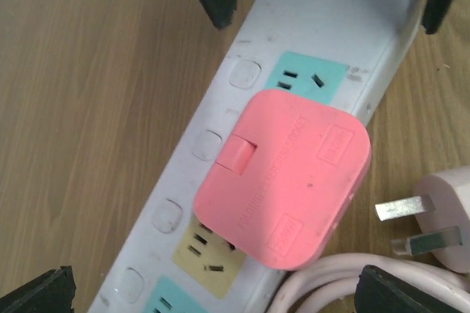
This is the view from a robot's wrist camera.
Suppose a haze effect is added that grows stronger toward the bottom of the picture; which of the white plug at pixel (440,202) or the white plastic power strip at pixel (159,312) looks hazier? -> the white plastic power strip
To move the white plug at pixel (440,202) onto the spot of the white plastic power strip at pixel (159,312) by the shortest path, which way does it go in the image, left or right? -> left
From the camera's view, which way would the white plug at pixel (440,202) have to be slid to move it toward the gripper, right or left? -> left
